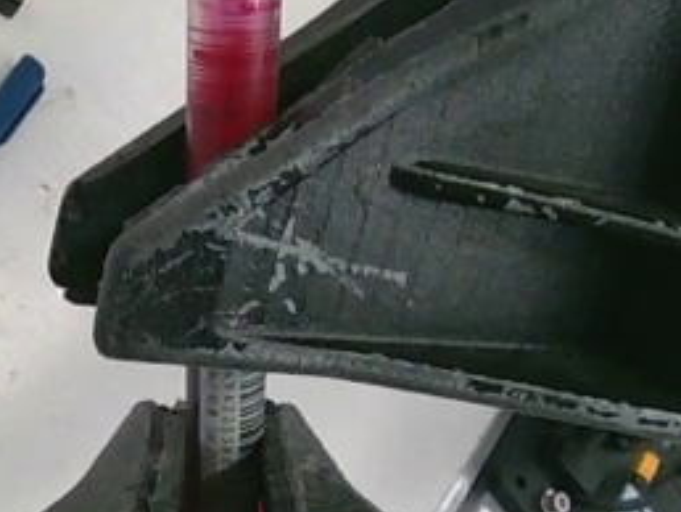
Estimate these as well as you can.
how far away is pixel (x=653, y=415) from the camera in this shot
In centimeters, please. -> 13.0
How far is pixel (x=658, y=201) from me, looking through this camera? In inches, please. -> 5.3
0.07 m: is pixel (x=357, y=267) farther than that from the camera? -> yep
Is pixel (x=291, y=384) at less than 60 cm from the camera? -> yep
